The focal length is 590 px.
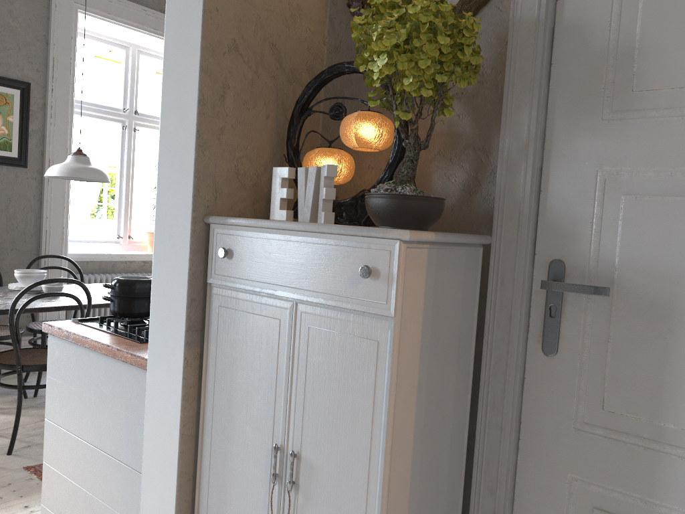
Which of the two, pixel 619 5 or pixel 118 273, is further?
pixel 118 273

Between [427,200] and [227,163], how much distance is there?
0.61 meters

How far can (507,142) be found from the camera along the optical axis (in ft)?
4.71

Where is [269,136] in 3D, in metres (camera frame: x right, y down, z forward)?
(-0.29, -0.35, 1.73)

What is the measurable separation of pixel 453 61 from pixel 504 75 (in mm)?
236

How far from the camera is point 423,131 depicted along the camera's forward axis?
1.65 meters

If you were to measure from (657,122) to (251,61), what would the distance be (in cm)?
105

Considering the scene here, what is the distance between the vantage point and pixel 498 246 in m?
1.45

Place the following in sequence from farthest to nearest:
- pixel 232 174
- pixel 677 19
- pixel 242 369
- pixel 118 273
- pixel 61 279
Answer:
pixel 118 273 → pixel 61 279 → pixel 232 174 → pixel 242 369 → pixel 677 19

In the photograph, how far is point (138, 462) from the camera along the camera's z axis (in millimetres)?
1804

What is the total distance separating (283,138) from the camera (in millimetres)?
1774

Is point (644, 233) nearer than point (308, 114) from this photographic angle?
Yes

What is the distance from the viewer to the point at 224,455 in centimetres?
154

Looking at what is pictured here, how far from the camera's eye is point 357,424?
1.26m

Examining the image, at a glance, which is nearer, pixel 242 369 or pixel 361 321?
pixel 361 321

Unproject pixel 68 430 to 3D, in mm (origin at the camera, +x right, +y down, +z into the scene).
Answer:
(-1056, 609, 2088)

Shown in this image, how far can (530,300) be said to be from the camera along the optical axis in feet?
4.73

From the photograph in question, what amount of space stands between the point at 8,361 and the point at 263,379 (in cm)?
239

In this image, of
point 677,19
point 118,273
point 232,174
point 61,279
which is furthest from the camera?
point 118,273

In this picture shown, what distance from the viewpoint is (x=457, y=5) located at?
1.55 meters

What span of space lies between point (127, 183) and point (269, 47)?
412 cm

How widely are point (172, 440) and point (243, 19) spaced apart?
116 cm

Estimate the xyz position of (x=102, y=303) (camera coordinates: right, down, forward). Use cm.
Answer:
(-157, 28, 351)
